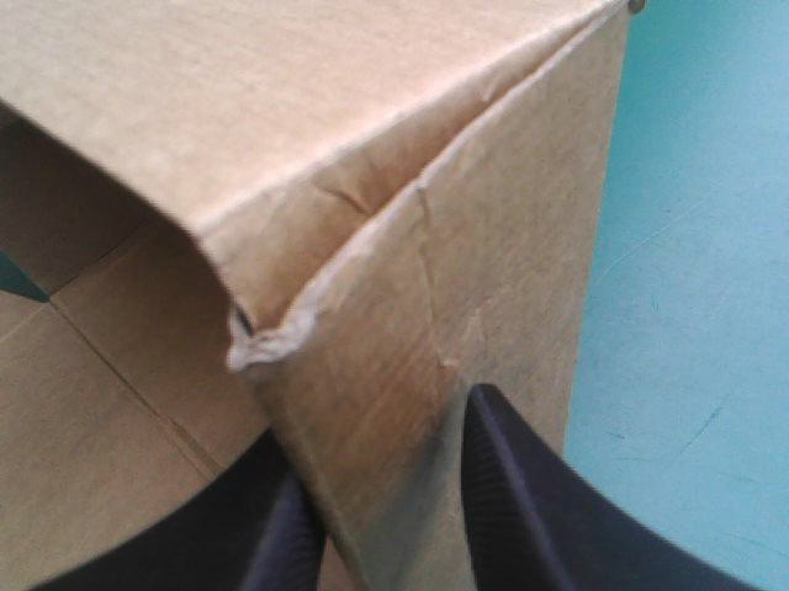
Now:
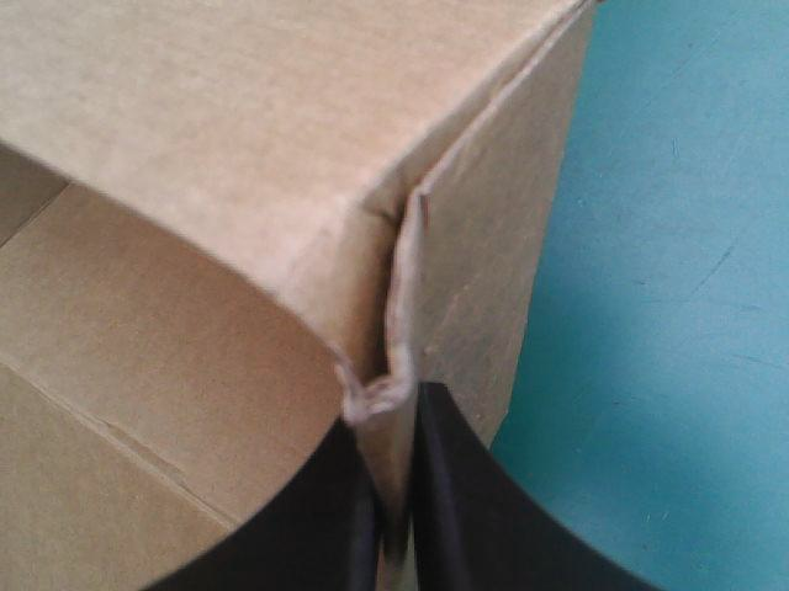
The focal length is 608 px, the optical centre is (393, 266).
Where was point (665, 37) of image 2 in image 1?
[642, 202]
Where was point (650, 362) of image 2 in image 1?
hidden
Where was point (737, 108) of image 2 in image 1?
[717, 273]
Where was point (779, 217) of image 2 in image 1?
[768, 383]
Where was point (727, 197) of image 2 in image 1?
[711, 356]
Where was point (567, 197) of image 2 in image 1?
hidden
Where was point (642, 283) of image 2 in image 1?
[621, 437]
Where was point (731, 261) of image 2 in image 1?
[719, 424]
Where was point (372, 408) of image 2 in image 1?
moved
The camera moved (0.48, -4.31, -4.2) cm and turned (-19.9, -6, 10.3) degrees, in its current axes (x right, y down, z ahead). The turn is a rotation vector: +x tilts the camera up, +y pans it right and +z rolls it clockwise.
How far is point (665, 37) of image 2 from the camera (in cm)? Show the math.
In image 1: (642, 202)
Lens distortion: small
With the camera's turn undone = (642, 202) rotated by (19.9, 6, -10.3) degrees = (717, -100)
Disparity in y = -100 - 37 = -137 px
Pixels from centre = -100 - 266 = -366 px
Depth = (focal length * move down - pixels from centre * move ahead) / disparity = (608 * (-4.31) - (-366) * (-4.2)) / (-137) = (-2620.48 - 1537.2) / (-137) = -4157.68 / (-137) = 30.3 cm
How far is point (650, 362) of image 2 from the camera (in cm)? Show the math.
In image 1: hidden, so can't triangulate
Depth by eye ~ 26.6 cm
